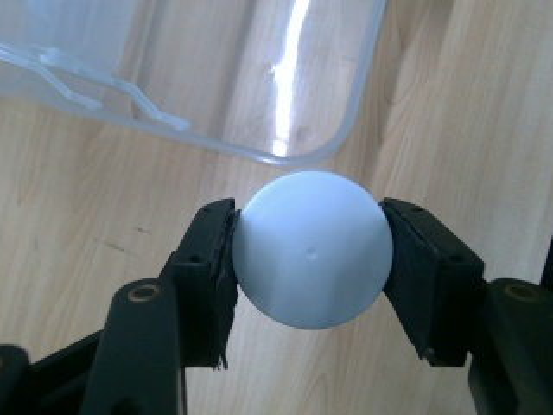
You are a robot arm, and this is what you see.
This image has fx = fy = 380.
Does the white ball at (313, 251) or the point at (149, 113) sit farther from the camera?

The point at (149, 113)

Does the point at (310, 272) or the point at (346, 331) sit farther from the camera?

The point at (346, 331)

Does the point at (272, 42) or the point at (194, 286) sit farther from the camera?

The point at (272, 42)

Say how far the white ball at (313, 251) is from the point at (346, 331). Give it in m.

0.214 m

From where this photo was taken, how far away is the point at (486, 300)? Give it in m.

0.069 m

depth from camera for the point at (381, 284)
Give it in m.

0.088 m

